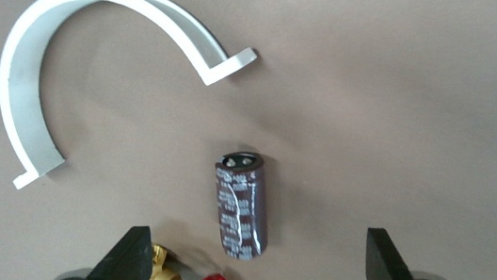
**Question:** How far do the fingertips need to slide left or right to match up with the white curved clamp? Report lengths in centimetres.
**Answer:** 16.2 to the left

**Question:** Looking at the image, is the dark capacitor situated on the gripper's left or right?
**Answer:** left

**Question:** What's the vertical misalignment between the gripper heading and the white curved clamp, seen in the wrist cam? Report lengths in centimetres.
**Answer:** 8.1 up

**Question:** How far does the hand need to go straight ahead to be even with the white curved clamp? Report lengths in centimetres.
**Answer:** 8.6

